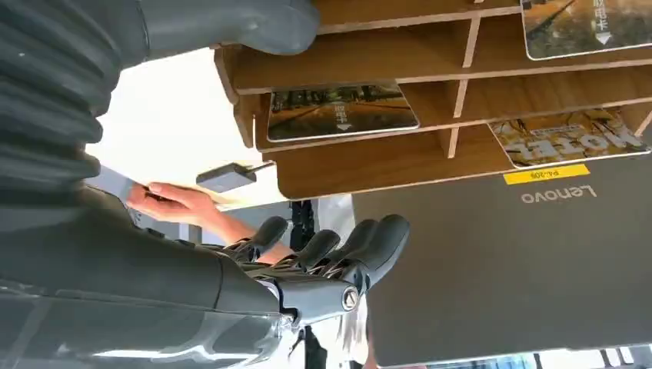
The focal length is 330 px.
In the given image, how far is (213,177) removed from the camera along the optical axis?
45.0 centimetres

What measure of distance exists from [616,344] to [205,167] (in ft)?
1.438

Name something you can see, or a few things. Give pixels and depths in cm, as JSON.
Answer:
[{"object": "card", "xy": [342, 111], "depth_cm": 12.8}]

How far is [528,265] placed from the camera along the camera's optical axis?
0.845ft

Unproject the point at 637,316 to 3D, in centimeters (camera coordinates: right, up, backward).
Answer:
(21.4, -8.9, -22.7)

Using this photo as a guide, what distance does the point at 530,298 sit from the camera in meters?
0.243

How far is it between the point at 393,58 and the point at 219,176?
13.81 inches

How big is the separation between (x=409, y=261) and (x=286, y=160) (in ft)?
0.471

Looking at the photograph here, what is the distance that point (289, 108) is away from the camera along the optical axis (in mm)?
131

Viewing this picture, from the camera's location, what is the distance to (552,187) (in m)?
0.295

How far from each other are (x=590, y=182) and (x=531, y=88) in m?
0.189

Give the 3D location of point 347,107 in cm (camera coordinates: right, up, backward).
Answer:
(0.8, 3.1, -13.0)

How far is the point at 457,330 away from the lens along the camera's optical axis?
0.779ft

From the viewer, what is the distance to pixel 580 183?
11.56 inches

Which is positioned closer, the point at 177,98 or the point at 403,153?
the point at 403,153

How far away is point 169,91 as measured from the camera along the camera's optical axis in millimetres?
293

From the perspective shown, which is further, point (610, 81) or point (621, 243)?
point (621, 243)

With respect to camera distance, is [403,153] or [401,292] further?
[401,292]
